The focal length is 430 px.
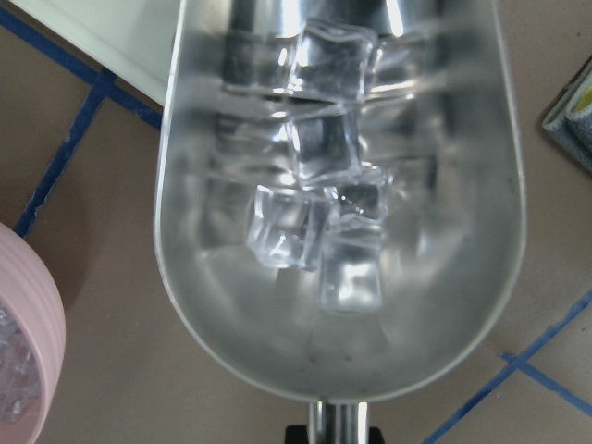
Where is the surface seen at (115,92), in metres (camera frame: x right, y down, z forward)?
(-0.118, -0.083, 0.277)

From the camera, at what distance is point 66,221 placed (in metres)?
0.307

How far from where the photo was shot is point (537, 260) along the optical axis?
0.334 meters

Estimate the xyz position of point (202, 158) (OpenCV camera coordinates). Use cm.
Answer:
(-4.3, -2.8, 19.5)

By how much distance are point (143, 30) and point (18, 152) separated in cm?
12.0

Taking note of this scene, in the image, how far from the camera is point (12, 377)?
27.8 centimetres

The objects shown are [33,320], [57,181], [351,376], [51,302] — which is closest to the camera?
[351,376]

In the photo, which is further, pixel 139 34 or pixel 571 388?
pixel 571 388

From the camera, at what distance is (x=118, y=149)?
0.950 feet

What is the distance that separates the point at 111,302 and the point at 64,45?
18.5cm

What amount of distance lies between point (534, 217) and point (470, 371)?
14.5cm

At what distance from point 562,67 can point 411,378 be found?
0.813 ft

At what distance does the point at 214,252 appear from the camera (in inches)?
7.31

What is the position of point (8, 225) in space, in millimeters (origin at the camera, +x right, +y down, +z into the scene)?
(-206, 3, 305)

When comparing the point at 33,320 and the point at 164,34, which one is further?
the point at 164,34

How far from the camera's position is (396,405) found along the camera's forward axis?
380 mm

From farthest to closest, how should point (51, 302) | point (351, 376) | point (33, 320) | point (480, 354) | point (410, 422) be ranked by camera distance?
point (410, 422), point (480, 354), point (51, 302), point (33, 320), point (351, 376)

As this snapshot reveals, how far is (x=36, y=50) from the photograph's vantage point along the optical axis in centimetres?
26.6

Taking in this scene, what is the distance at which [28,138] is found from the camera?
0.934 feet

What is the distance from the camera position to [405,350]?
0.164 meters

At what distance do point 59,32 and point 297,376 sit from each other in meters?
0.244

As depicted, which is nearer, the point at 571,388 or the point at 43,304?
the point at 43,304

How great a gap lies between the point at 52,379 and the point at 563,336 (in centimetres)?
38.5
